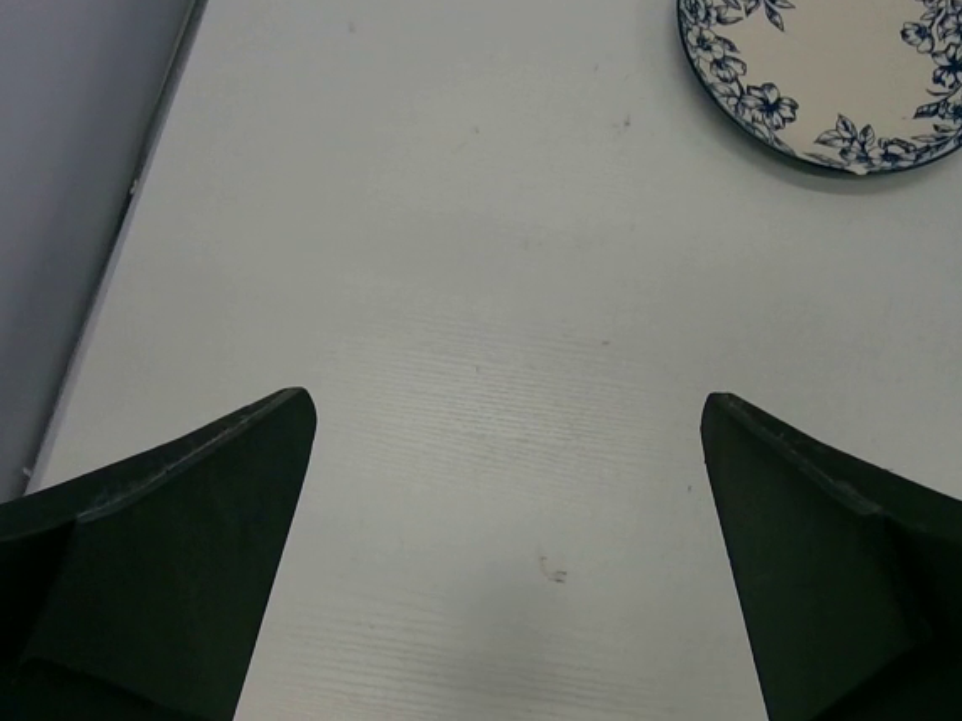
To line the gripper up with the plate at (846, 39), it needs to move 21.1 centimetres right.
